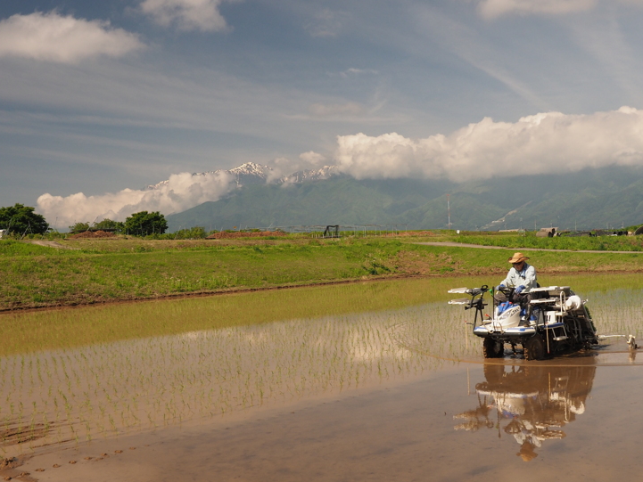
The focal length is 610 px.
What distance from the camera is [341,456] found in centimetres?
868

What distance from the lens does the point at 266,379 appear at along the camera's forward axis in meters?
13.6

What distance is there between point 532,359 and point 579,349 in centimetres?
210

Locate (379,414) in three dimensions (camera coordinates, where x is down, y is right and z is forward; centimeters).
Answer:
(311, 103, 1075)

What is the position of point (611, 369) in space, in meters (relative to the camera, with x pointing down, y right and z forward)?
(3.00, 6.73, 14.21)

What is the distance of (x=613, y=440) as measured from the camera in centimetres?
898

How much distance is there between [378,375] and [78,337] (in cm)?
1165

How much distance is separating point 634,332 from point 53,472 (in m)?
17.0

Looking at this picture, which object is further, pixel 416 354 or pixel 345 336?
pixel 345 336

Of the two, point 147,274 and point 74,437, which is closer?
point 74,437

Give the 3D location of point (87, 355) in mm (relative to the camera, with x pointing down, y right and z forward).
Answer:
(3242, -6620, 16899)

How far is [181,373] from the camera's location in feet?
46.9

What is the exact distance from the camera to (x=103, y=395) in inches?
486

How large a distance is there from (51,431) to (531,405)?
8552 millimetres

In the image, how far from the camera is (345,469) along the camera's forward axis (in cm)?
814

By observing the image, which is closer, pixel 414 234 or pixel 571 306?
pixel 571 306

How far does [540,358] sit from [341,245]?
133ft

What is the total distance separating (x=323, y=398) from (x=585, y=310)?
349 inches

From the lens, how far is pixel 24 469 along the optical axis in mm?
8397

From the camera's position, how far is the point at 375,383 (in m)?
13.1

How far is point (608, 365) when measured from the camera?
14.6 m

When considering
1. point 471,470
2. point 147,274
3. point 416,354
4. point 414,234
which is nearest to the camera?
point 471,470

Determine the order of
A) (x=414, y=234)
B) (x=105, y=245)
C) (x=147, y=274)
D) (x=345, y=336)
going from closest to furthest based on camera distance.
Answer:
1. (x=345, y=336)
2. (x=147, y=274)
3. (x=105, y=245)
4. (x=414, y=234)
